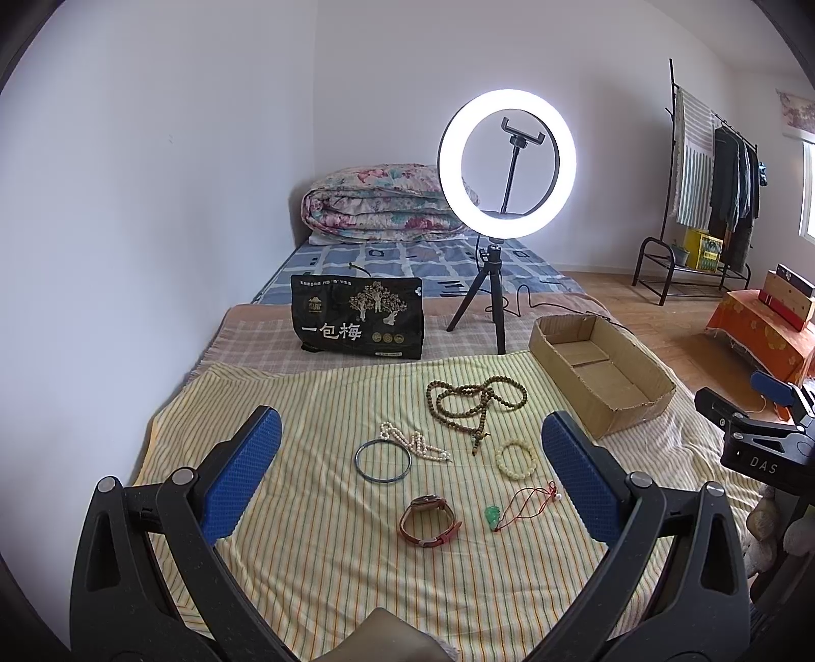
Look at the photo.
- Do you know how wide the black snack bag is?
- Approximately 0.137 m.
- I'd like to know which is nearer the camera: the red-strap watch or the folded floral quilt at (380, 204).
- The red-strap watch is the nearer one.
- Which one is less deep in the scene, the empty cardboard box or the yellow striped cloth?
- It looks like the yellow striped cloth is nearer.
